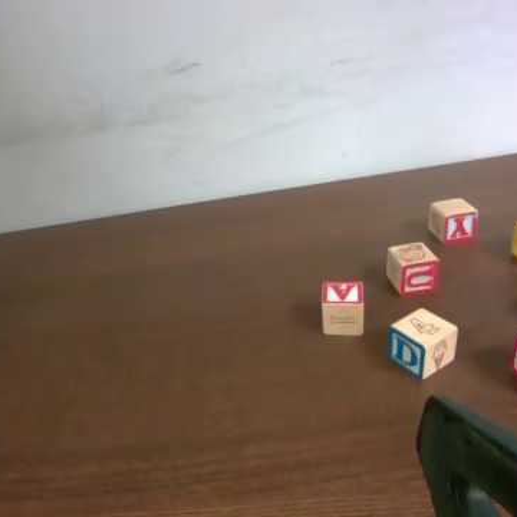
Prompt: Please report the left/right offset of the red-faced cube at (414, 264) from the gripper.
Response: 17.9 cm to the right, roughly.

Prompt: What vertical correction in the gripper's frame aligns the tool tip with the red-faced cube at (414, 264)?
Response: The gripper should go 9.6 cm down.

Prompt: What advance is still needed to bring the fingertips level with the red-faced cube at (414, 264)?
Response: Approx. 26.4 cm.

